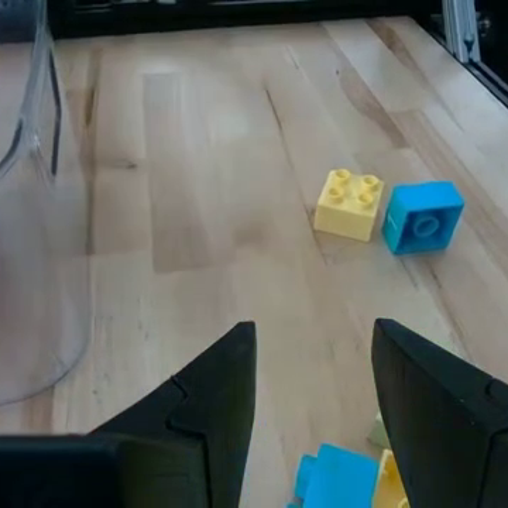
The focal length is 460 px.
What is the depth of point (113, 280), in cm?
22.9
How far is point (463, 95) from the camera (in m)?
0.363
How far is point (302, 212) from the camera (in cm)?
26.7
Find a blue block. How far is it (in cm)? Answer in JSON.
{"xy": [424, 210], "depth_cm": 22.5}
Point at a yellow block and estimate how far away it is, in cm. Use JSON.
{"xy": [352, 191], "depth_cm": 25.1}
